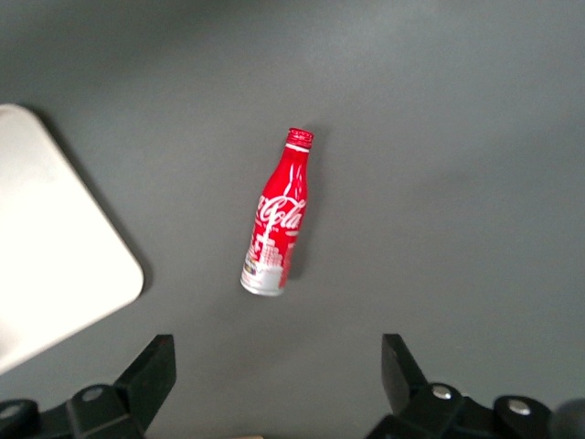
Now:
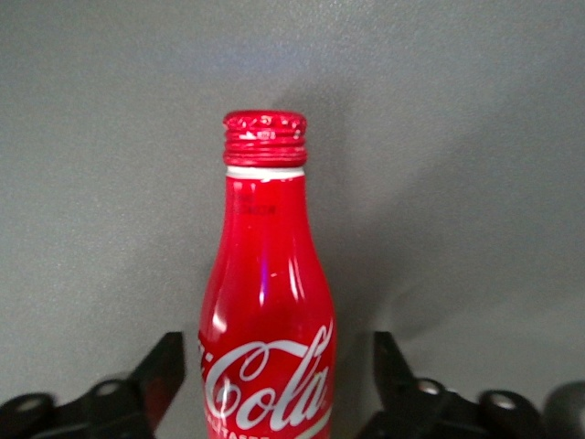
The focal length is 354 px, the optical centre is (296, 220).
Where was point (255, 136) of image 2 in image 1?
[298, 137]
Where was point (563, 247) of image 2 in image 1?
[392, 202]
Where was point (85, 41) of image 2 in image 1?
[243, 87]
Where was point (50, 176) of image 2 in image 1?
[214, 130]
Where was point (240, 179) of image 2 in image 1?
[290, 148]
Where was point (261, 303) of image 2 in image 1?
[288, 185]
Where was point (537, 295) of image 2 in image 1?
[380, 218]
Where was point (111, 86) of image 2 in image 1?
[247, 104]
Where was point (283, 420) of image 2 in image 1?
[285, 224]
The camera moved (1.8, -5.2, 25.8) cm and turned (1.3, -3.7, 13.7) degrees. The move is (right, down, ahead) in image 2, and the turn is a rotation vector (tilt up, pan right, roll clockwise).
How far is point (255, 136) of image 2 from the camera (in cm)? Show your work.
Match in image 1: (298, 137)
Lens distortion: small
Corrected for the turn = (298, 137) rotated by (-1.3, 3.7, -13.7) degrees = (302, 144)
Shift in x = 302 − 255 = 47 px
Pixels from centre = 302 − 296 = 6 px
Depth = (focal length × move right − pixels from centre × move ahead) / shift = (354 × 1.8 − 6 × 25.8) / 47 = (637.2 − 154.8) / 47 = 482.4 / 47 = 10.3 cm
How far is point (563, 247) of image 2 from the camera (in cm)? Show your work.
Match in image 1: (392, 202)
Lens distortion: small
Corrected for the turn = (392, 202) rotated by (-1.3, 3.7, -13.7) degrees = (410, 184)
Shift in x = 410 − 563 = -153 px
Pixels from centre = 410 − 296 = 114 px
Depth = (focal length × move right − pixels from centre × move ahead) / shift = (354 × 1.8 − 114 × 25.8) / (-153) = (637.2 − 2941.2) / (-153) = -2304 / (-153) = 15.1 cm
